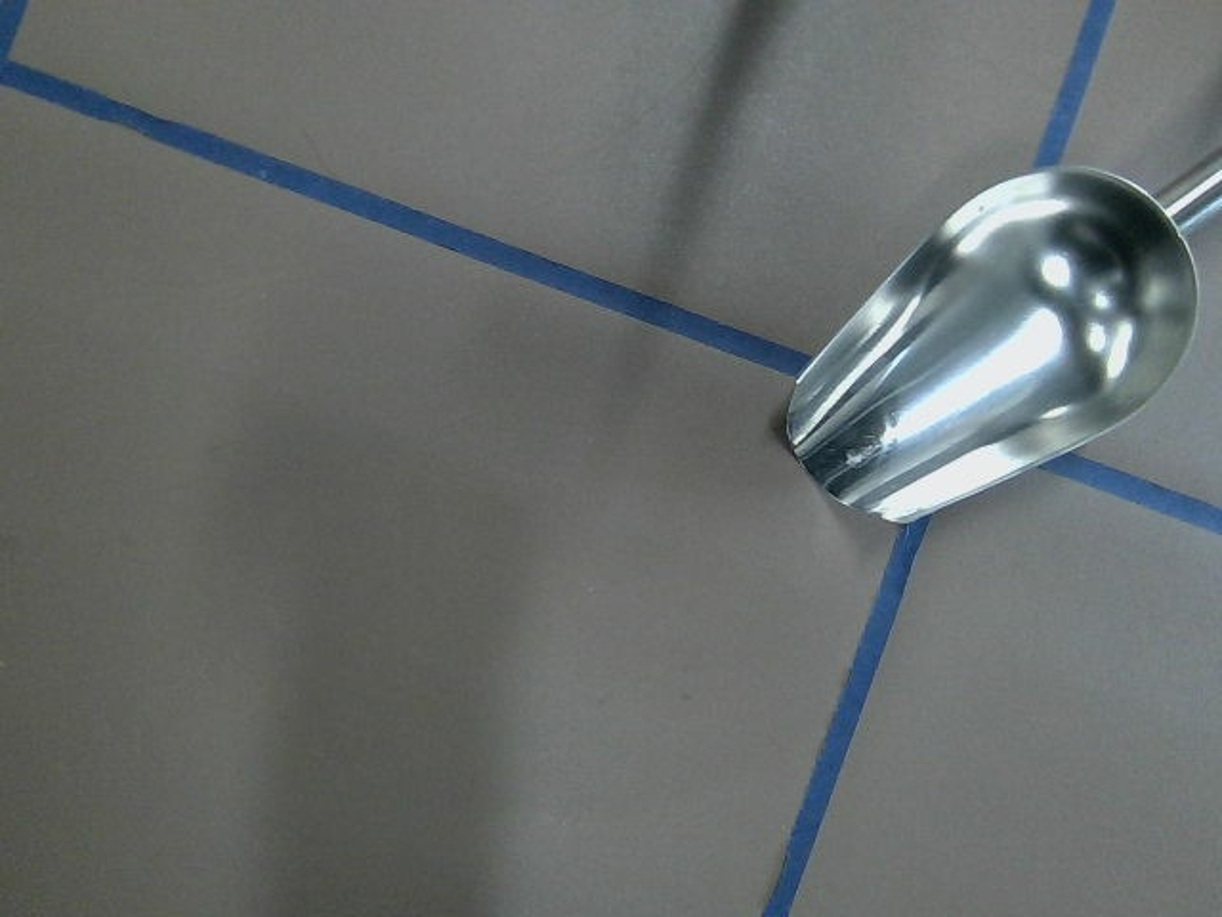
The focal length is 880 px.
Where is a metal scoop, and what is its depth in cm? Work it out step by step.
Position in the image: (1037, 319)
Opposite edges: (961, 209), (1078, 443)
Size in pixels = sqrt((1078 - 961)^2 + (443 - 209)^2) = 262 px
Physical size: about 9.5 cm
Depth = focal length * physical size / size in pixels = 880 * 9.5 / 262 = 31.9 cm
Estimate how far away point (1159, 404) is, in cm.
35.2
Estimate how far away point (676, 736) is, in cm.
34.7
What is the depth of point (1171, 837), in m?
0.352
